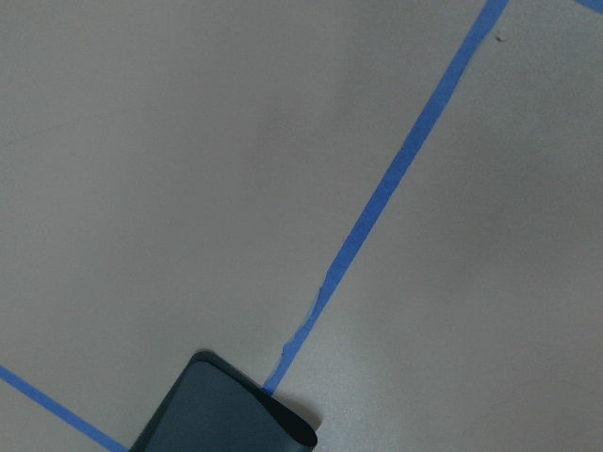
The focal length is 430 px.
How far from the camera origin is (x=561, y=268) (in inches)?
9.75

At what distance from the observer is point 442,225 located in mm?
256

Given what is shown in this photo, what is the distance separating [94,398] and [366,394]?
7.85 inches

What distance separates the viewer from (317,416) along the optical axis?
0.288 metres

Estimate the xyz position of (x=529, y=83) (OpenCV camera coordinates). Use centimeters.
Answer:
(12.4, -7.7, 23.7)

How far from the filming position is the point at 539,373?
25.8cm

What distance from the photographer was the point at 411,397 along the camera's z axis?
0.275 metres

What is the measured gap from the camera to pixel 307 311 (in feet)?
0.916

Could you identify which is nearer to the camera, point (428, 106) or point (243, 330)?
point (428, 106)

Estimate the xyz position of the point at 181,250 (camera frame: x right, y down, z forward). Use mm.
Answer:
(-80, 18, 290)

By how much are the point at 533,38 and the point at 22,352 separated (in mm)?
400

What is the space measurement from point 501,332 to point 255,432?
166 millimetres

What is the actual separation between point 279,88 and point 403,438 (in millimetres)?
235

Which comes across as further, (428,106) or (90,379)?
(90,379)

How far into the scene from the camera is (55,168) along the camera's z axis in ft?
0.980

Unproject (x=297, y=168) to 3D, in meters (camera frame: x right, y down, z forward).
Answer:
(-0.003, -0.035, 0.267)

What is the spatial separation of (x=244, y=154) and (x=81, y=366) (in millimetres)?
199

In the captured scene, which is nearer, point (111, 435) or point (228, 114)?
point (228, 114)

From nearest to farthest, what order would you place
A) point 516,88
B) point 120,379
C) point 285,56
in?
point 516,88 → point 285,56 → point 120,379

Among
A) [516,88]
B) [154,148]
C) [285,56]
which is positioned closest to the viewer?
[516,88]

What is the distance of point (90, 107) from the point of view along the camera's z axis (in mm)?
287

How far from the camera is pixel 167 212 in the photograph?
28.8cm

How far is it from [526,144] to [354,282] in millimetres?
126
